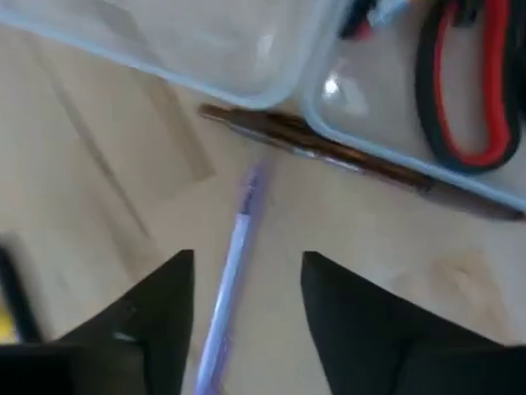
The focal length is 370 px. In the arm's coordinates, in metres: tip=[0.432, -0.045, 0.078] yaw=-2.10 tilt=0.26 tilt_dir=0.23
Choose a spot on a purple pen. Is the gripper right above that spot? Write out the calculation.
Purple pen: at (229, 261)
Spot straight below the gripper: (262, 220)
Offset right in the picture ≈ -0.016 m
Offset up in the picture ≈ -0.021 m
Picture right, in the arm's axes = (cos(yaw), sin(yaw)) = (cos(-2.10), sin(-2.10)) = (-0.505, -0.863)
Picture up, in the arm's axes = (-sin(yaw), cos(yaw)) = (0.863, -0.505)
Move = offset right × picture right + offset up × picture up = -0.016 × (-0.505, -0.863) + (-0.021) × (0.863, -0.505) = (-0.010, 0.024) m
Goal = tip + move = (0.432, -0.045) + (-0.010, 0.024) = (0.422, -0.021) m
Distance to move = √((-0.010)² + 0.024²) = 0.026 m
Lined up (within 0.02 m)? 0.026 ≥ 0.02, so no
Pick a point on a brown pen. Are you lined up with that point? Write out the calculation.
Brown pen: at (360, 164)
Spot straight below the gripper: (262, 220)
Offset right in the picture ≈ 0.042 m
Offset up in the picture ≈ 0.027 m
Picture right, in the arm's axes = (cos(yaw), sin(yaw)) = (cos(-2.10), sin(-2.10)) = (-0.505, -0.863)
Picture up, in the arm's axes = (-sin(yaw), cos(yaw)) = (0.863, -0.505)
Move = offset right × picture right + offset up × picture up = 0.042 × (-0.505, -0.863) + 0.027 × (0.863, -0.505) = (0.002, -0.050) m
Goal = tip + move = (0.432, -0.045) + (0.002, -0.050) = (0.434, -0.095) m
Distance to move = √(0.002² + (-0.050)²) = 0.050 m
Lined up (within 0.02 m)? 0.050 ≥ 0.02, so no
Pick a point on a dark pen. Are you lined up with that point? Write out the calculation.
Dark pen: at (15, 289)
Spot straight below the gripper: (262, 220)
Offset right in the picture ≈ -0.128 m
Offset up in the picture ≈ -0.039 m
Picture right, in the arm's axes = (cos(yaw), sin(yaw)) = (cos(-2.10), sin(-2.10)) = (-0.505, -0.863)
Picture up, in the arm's axes = (-sin(yaw), cos(yaw)) = (0.863, -0.505)
Move = offset right × picture right + offset up × picture up = -0.128 × (-0.505, -0.863) + (-0.039) × (0.863, -0.505) = (0.031, 0.130) m
Goal = tip + move = (0.432, -0.045) + (0.031, 0.130) = (0.463, 0.085) m
Distance to move = √(0.031² + 0.130²) = 0.134 m
Lined up (within 0.02 m)? 0.134 ≥ 0.02, so no
